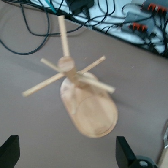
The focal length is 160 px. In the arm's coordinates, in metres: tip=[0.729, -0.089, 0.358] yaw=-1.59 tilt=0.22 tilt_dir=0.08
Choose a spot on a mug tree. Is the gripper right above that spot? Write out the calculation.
Mug tree: at (84, 99)
Going straight down, the gripper lands at: (77, 118)
Offset right in the image ≈ 0.025 m
Offset up in the image ≈ 0.061 m
Image right, in the arm's axes = (cos(yaw), sin(yaw)) = (cos(-1.59), sin(-1.59)) = (-0.019, -1.000)
Image up, in the arm's axes = (-sin(yaw), cos(yaw)) = (1.000, -0.019)
Move = offset right * image right + offset up * image up = 0.025 * (-0.019, -1.000) + 0.061 * (1.000, -0.019) = (0.061, -0.026) m
Goal = tip + move = (0.729, -0.089) + (0.061, -0.026) = (0.790, -0.115) m
Length of the move = sqrt(0.061^2 + (-0.026)^2) = 0.066 m
Lined up (within 0.02 m)? 0.066 >= 0.02, so no
